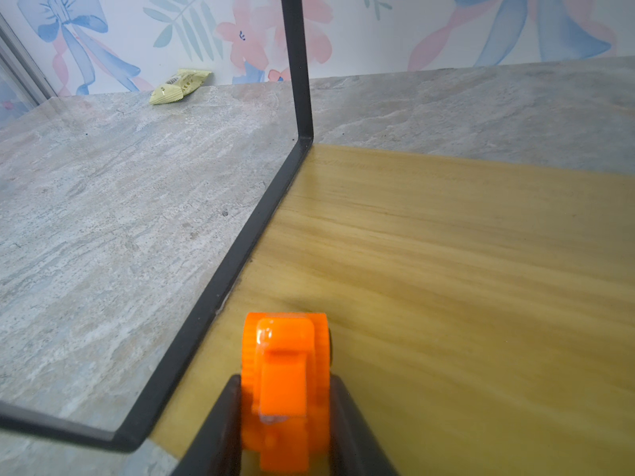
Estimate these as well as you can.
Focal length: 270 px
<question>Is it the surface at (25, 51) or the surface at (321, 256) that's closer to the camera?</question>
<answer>The surface at (321, 256) is nearer.</answer>
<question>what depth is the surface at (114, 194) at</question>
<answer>The surface at (114, 194) sits about 21.4 cm away.</answer>
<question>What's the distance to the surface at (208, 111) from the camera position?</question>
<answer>The camera is 30.1 cm from the surface at (208, 111).</answer>
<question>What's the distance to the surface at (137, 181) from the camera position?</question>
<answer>Looks like 22.4 cm.</answer>
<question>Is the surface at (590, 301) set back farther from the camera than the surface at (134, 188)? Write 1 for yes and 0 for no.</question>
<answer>0</answer>
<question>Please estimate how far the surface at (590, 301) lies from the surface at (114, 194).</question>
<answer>I get 30.8 cm.</answer>
